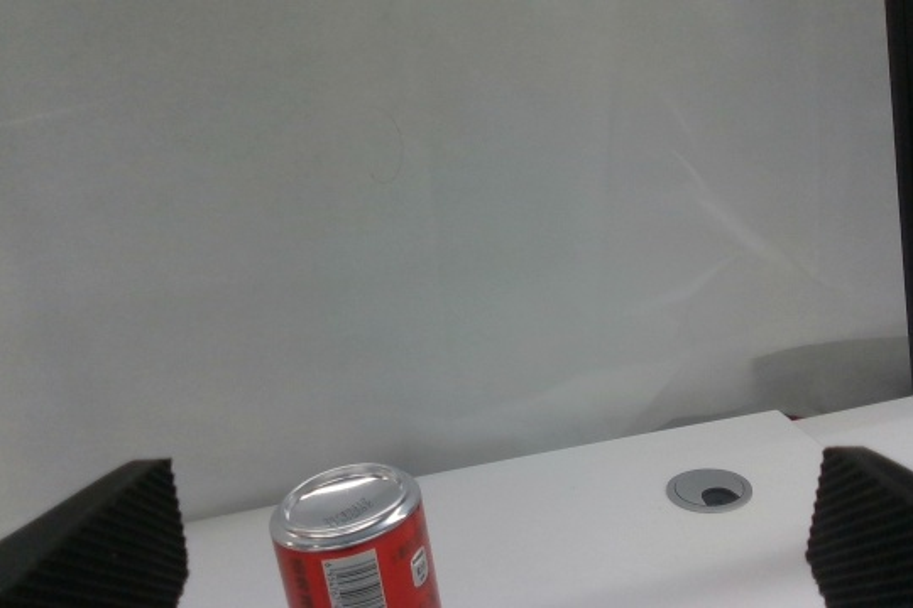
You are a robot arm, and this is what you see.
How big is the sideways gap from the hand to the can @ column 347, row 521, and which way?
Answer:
Left: 5.0 centimetres.
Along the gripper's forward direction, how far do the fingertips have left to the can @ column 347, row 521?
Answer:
12.8 centimetres.
